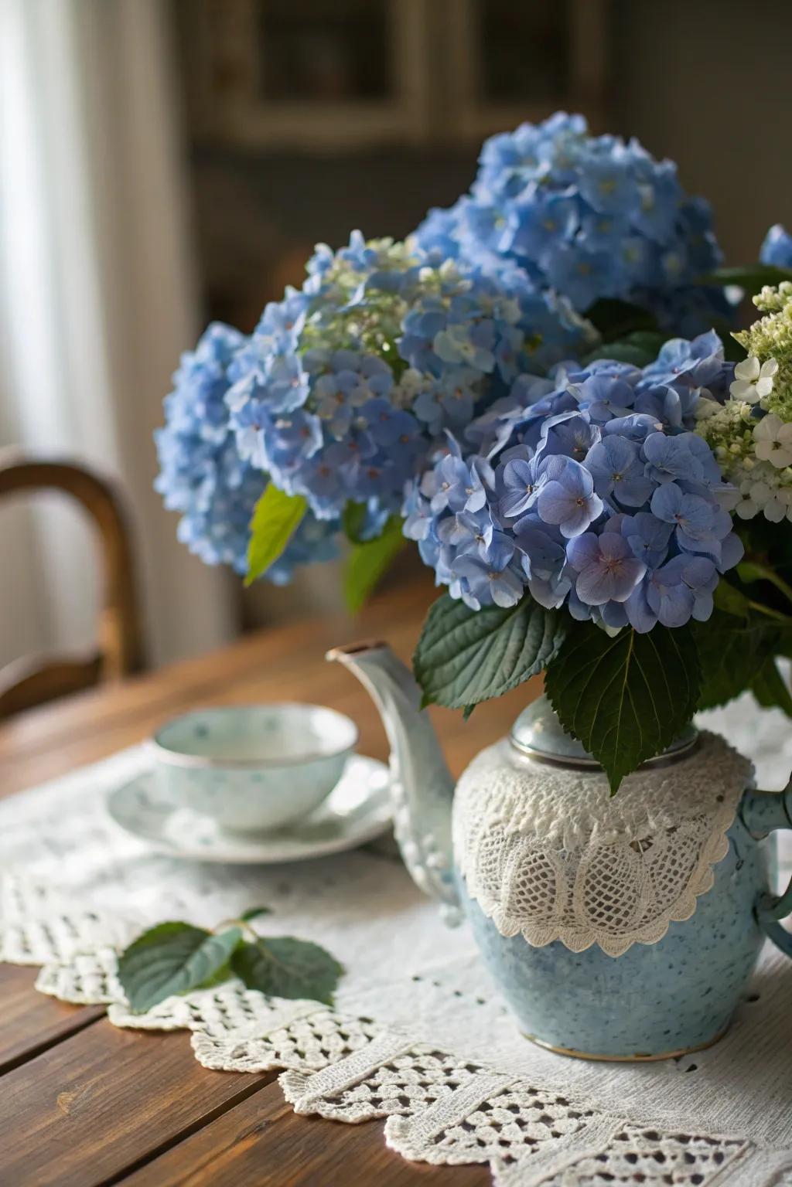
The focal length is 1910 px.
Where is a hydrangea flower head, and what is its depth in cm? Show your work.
Location: (384, 367)
Edges: (237, 442), (561, 299)
Span in pixels = sqrt((561 - 237)**2 + (442 - 299)**2) = 354 px
Real span ~ 15.9 cm
Distance from the camera = focal length * real span / span in pixels = 1910 * 15.9 / 354 = 85.8 cm
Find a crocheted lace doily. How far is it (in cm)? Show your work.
Location: (594, 844)
Edges: (456, 861), (729, 825)
Span in pixels = sqrt((729 - 456)**2 + (861 - 825)**2) = 275 px
Real span ~ 11.5 cm
Distance from the camera = focal length * real span / span in pixels = 1910 * 11.5 / 275 = 79.9 cm
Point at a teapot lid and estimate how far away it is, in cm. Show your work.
Location: (570, 749)
Edges: (510, 735), (689, 749)
Span in pixels = sqrt((689 - 510)**2 + (749 - 735)**2) = 180 px
Real span ~ 7.8 cm
Distance from the camera = focal length * real span / span in pixels = 1910 * 7.8 / 180 = 82.8 cm
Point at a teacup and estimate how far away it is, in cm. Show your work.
Location: (252, 761)
Edges: (157, 770), (352, 752)
Span in pixels = sqrt((352 - 157)**2 + (770 - 752)**2) = 196 px
Real span ~ 10.6 cm
Distance from the camera = focal length * real span / span in pixels = 1910 * 10.6 / 196 = 103.3 cm
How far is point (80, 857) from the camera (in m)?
1.06
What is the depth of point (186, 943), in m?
0.92
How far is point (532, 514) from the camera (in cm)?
75.5
